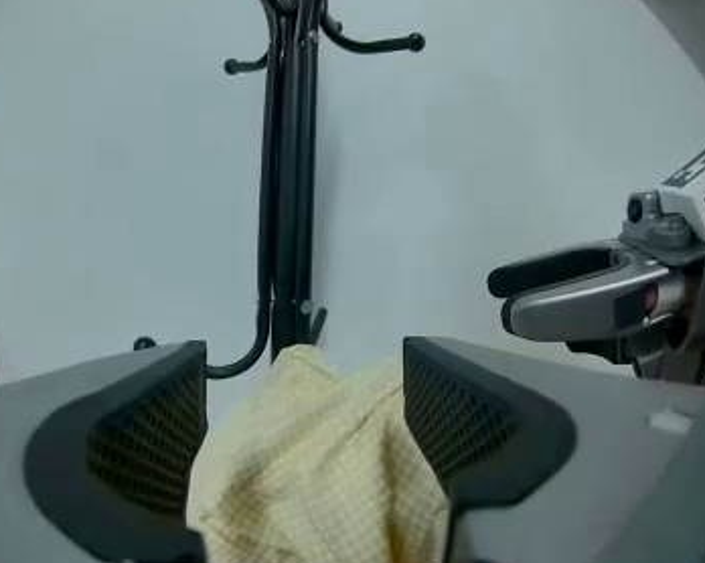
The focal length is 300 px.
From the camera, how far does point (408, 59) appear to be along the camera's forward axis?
572 millimetres

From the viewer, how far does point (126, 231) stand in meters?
0.62

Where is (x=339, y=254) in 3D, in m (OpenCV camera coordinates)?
(-0.027, -0.057, 0.656)

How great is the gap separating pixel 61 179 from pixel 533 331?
3.307 feet

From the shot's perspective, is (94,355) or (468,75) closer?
(468,75)

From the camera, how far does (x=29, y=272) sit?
62.2 centimetres

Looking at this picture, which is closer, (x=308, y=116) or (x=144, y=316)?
(x=308, y=116)

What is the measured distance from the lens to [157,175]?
23.32 inches

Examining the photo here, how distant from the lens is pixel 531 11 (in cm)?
55.4

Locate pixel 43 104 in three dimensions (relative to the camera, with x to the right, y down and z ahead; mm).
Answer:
(-908, -467, 516)

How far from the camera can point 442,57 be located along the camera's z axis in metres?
0.57

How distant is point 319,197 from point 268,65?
0.40 m

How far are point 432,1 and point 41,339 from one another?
1.45 metres

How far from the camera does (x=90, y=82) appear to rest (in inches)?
20.44

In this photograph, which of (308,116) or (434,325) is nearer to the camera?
(308,116)

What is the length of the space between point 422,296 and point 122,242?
28.31 inches

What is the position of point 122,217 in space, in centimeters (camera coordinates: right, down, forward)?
(-55.7, -12.9, 60.8)

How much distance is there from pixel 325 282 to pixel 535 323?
1.718 ft

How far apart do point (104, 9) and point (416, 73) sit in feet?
3.05

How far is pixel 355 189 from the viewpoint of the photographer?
62.9 centimetres

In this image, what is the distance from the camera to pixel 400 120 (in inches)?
23.70
